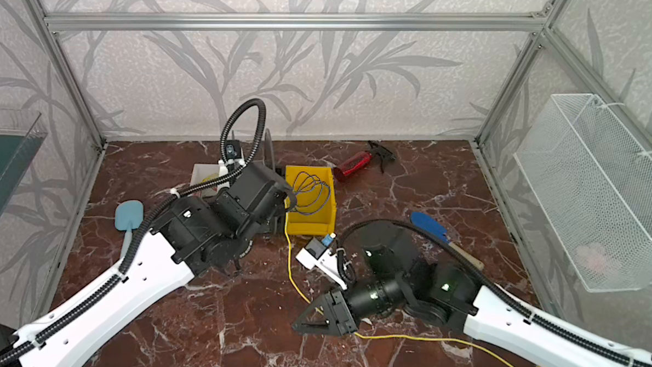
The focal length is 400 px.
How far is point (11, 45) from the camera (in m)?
0.882
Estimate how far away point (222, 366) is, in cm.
82.7
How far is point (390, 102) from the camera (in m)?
1.191
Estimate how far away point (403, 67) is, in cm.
109.8
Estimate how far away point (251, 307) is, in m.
0.903
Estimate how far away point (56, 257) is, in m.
1.039
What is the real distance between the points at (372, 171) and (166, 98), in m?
0.631
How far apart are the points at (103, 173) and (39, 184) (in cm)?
19.2
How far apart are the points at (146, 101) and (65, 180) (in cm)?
31.0
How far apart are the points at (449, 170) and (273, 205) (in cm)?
82.3
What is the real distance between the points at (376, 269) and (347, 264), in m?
0.062
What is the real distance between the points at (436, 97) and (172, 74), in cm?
75.5
